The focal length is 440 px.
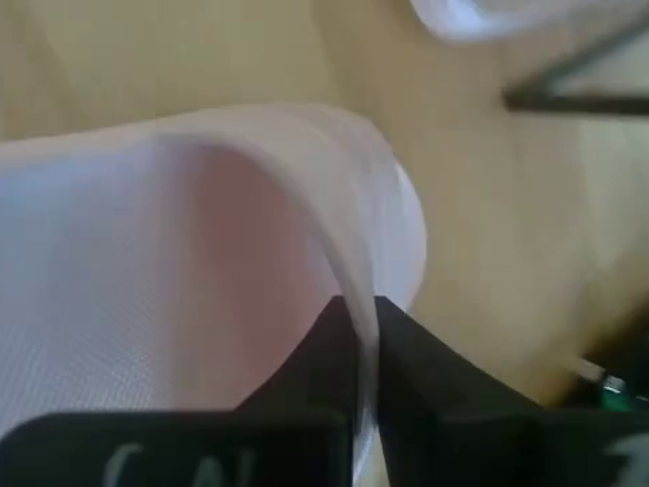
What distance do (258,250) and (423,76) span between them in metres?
0.121

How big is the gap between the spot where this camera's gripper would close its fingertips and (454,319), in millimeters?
156

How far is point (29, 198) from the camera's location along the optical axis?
13.0cm

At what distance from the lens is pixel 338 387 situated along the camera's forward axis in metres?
0.062

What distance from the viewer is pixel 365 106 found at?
0.198 m

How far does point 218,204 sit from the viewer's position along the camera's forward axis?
0.147m

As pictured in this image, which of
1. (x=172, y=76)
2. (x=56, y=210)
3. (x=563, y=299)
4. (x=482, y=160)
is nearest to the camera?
(x=56, y=210)

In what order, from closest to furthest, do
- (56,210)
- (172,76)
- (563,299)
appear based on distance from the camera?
(56,210), (172,76), (563,299)

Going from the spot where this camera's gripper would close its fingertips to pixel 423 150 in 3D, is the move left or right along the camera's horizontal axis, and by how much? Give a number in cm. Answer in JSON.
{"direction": "right", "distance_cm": 3.8}

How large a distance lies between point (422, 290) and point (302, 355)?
17.2 cm

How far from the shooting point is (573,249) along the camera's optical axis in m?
0.276

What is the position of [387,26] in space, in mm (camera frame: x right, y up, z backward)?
(28, 97, -194)

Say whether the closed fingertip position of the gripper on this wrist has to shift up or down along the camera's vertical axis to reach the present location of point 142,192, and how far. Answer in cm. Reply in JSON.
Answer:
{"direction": "up", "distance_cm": 3.4}

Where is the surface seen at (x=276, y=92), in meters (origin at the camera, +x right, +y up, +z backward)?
(-0.020, 0.063, -0.183)

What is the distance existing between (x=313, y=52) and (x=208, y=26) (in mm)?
43

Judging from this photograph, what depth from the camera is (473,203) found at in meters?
0.236

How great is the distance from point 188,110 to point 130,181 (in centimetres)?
4.6

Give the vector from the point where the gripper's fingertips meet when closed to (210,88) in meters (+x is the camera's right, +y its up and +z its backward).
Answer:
(-0.056, 0.079, -0.063)

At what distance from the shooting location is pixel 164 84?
16.5 cm

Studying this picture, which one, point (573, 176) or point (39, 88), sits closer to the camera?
point (39, 88)

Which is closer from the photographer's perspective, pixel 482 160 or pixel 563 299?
pixel 482 160

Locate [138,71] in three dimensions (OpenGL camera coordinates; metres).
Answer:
(-0.069, 0.064, -0.161)

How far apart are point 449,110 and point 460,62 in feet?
0.075

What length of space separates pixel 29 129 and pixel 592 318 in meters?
0.338

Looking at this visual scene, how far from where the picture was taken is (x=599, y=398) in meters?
0.291

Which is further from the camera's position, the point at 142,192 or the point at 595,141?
the point at 595,141

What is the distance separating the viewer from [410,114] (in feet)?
0.684
